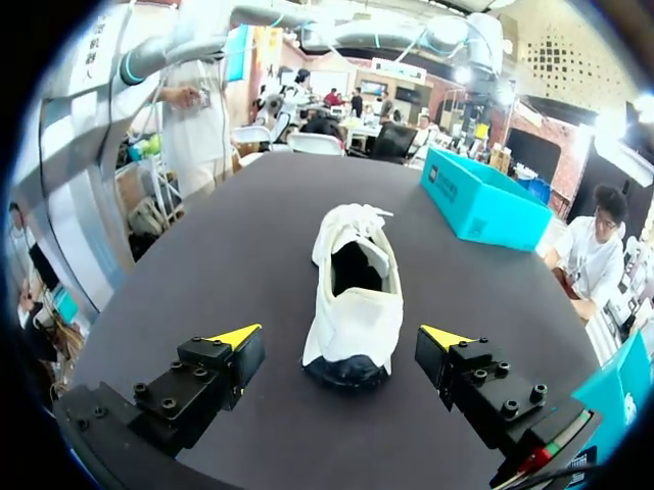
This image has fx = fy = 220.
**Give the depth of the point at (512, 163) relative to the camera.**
3.95 m

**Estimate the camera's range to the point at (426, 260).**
0.36 m

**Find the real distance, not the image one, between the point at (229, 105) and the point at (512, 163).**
6.54 m

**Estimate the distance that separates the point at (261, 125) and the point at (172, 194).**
2.57 m

